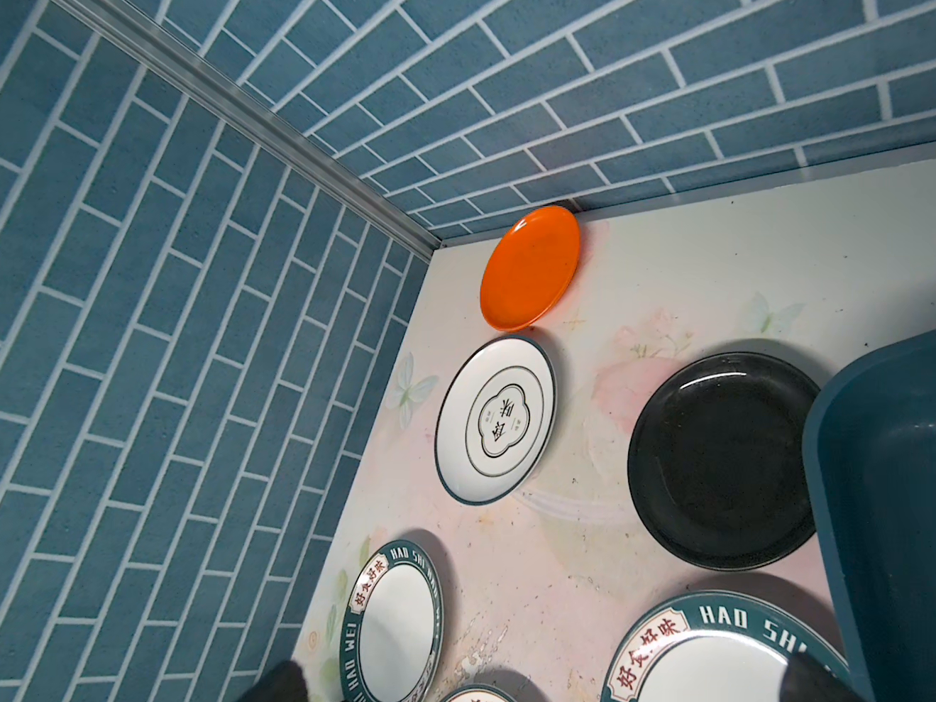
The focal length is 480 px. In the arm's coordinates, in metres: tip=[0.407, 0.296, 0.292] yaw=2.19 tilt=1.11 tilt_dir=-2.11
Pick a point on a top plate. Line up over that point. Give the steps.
Top plate: at (497, 409)
Going straight down, the gripper lands at: (825, 680)
Offset right in the image ≈ -0.260 m
Offset up in the image ≈ 0.253 m
Image right, in the arm's axes = (cos(yaw), sin(yaw)) = (cos(2.19), sin(2.19)) = (-0.580, 0.814)
Image up, in the arm's axes = (-sin(yaw), cos(yaw)) = (-0.814, -0.580)
Move = offset right × image right + offset up × image up = -0.260 × (-0.580, 0.814) + 0.253 × (-0.814, -0.580) = (-0.055, -0.358) m
New position = tip + move = (0.407, 0.296) + (-0.055, -0.358) = (0.352, -0.062) m
Length of the move = √((-0.055)² + (-0.358)²) = 0.362 m
Lined up before the move (within 0.02 m)? 0.362 ≥ 0.02, so no
